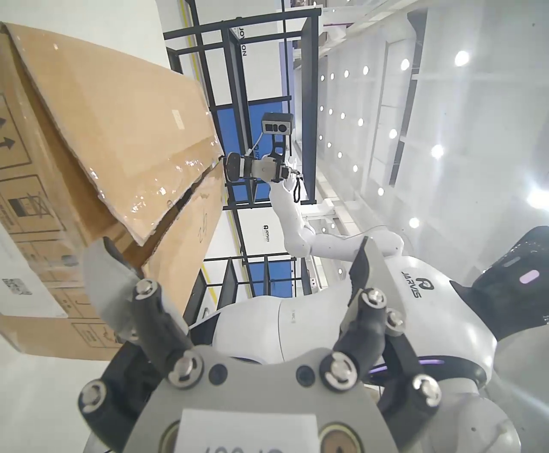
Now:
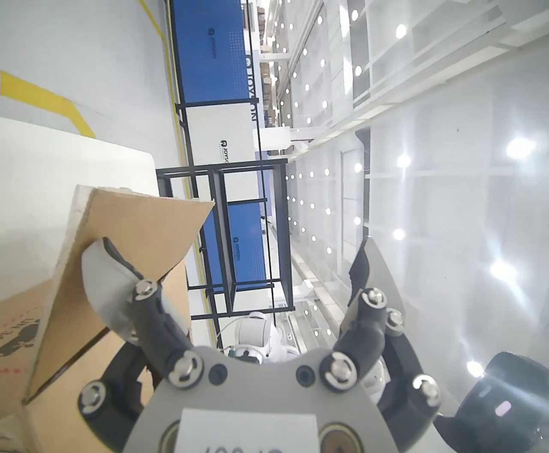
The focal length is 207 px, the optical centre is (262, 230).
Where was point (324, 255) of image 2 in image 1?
[349, 174]
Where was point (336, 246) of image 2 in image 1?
[364, 164]
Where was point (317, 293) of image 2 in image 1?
[336, 212]
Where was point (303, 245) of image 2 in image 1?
[328, 162]
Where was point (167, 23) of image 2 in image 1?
out of view
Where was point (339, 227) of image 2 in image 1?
[370, 141]
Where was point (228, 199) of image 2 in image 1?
[247, 101]
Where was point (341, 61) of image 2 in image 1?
out of view
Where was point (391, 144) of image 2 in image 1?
[450, 34]
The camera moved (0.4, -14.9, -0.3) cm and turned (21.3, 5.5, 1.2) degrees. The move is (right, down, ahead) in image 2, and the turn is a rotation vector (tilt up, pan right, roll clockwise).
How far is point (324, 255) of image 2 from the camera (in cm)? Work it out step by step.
In image 1: (349, 174)
Lens distortion: small
Without the rotation = (349, 174) rotated by (-21.3, -5.5, -1.2) degrees = (324, 251)
Parallax in y = 251 - 255 = -4 px, too small to triangulate
Depth ≈ 633.5 cm
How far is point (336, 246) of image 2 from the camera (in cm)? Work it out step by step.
In image 1: (364, 164)
Lens distortion: small
Without the rotation = (364, 164) rotated by (-21.3, -5.5, -1.2) degrees = (336, 242)
Parallax in y = 242 - 246 = -4 px, too small to triangulate
Depth ≈ 588.1 cm
